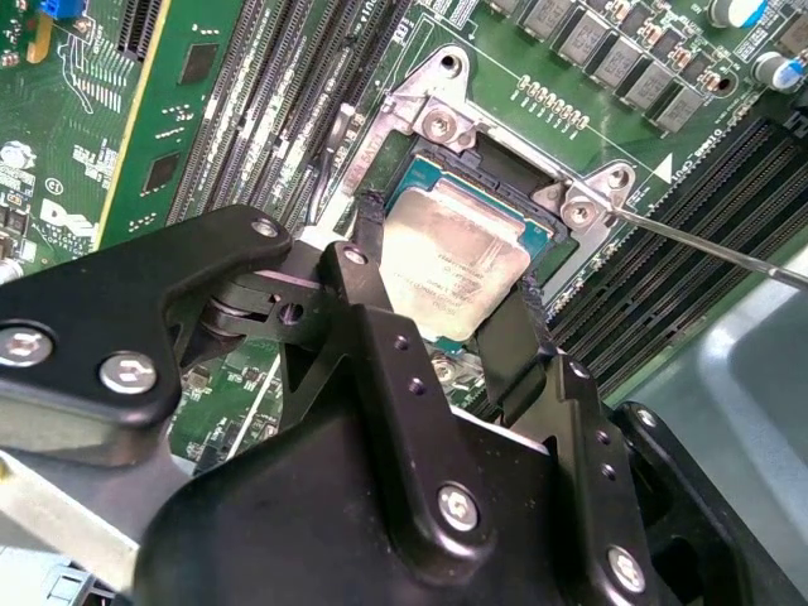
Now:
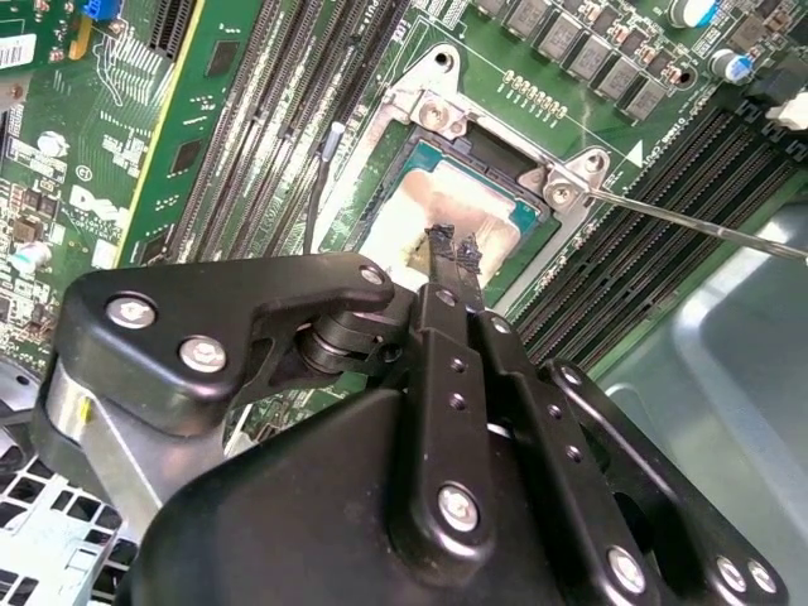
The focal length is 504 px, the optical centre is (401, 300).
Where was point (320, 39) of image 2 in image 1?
[310, 40]
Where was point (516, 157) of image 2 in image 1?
[531, 171]
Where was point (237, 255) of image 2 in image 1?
hidden
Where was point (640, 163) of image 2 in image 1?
[669, 178]
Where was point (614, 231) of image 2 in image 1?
[638, 252]
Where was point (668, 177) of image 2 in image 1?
[701, 195]
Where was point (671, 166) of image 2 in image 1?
[704, 182]
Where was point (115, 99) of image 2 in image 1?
[84, 105]
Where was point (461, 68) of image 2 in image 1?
[470, 73]
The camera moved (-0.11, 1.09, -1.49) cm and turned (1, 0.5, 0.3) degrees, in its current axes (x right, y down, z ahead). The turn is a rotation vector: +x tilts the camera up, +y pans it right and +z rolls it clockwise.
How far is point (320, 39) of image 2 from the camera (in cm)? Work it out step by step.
In image 1: (310, 40)
Lens distortion: small
With the camera's turn undone = (310, 40) rotated by (-1, -0.5, -0.3) degrees = (305, 51)
Parallax in x = 305 - 320 = -15 px
Pixels from centre = 305 - 401 = -96 px
Depth = (focal length × move right - pixels from centre × move ahead) / parallax = (504 × (-0.11) - (-96) × (-1.49)) / (-15) = (-55.44 - 143.04) / (-15) = -198.48 / (-15) = 13.2 cm
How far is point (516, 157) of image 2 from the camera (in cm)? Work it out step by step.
In image 1: (531, 171)
Lens distortion: small
With the camera's turn undone = (531, 171) rotated by (-1, -0.5, -0.3) degrees = (525, 180)
Parallax in y = 180 - 157 = 23 px
Pixels from centre = 180 - 300 = -120 px
Depth = (focal length × move down - pixels from centre × move ahead) / parallax = (504 × 1.09 - (-120) × (-1.49)) / 23 = (549.36 - 178.8) / 23 = 370.56 / 23 = 16.1 cm
